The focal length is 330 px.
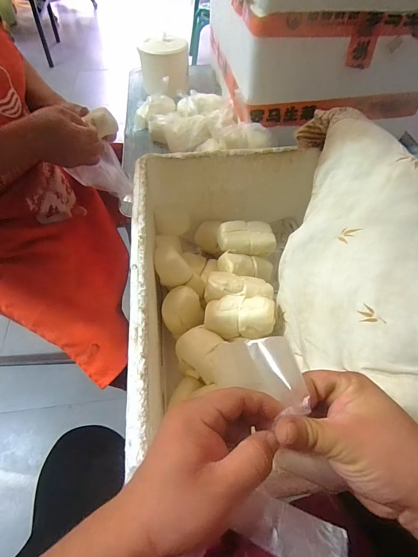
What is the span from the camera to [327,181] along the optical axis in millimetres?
488

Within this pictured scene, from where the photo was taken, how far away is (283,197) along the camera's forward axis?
64.2 centimetres

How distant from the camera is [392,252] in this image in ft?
1.27

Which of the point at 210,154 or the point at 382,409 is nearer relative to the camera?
the point at 382,409

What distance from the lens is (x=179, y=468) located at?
0.21 metres

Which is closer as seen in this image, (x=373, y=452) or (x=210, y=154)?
(x=373, y=452)

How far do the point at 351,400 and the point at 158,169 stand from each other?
47.4 cm

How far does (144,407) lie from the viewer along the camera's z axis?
0.32 m

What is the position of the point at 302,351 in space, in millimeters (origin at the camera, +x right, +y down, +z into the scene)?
(129, 101, 454)

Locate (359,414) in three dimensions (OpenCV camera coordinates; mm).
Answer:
(108, 98, 237)

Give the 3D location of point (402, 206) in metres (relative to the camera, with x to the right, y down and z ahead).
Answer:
(0.240, -0.090, 0.408)

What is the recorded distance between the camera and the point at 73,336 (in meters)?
0.57

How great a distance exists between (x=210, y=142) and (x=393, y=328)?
0.59 metres

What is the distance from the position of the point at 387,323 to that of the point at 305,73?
0.60 metres

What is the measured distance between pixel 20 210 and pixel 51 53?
7.489 ft

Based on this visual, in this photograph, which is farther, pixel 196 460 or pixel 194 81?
pixel 194 81

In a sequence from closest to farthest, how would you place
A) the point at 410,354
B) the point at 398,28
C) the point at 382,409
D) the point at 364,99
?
the point at 382,409 → the point at 410,354 → the point at 398,28 → the point at 364,99

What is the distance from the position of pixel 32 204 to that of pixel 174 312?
0.36m

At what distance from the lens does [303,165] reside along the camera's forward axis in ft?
1.96

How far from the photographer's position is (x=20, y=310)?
1.841ft

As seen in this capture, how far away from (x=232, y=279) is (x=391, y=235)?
0.24 meters

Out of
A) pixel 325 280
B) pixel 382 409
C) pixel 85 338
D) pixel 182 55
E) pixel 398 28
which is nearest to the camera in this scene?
pixel 382 409

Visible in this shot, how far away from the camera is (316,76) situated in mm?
716
